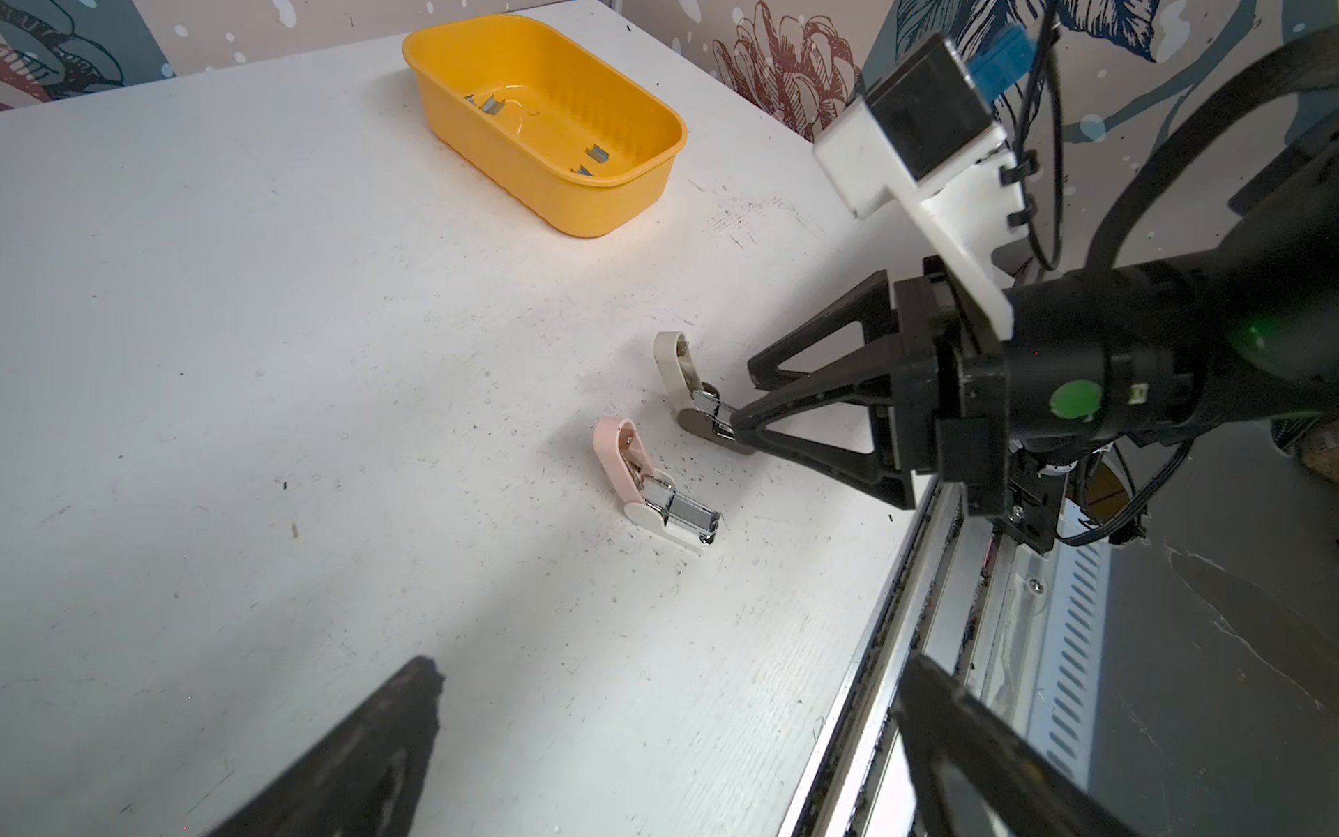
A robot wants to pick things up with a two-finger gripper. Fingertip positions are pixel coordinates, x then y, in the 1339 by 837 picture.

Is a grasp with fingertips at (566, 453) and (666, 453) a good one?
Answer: Yes

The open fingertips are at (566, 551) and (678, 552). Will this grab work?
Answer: No

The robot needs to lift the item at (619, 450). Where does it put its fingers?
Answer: [[605, 516], [645, 418]]

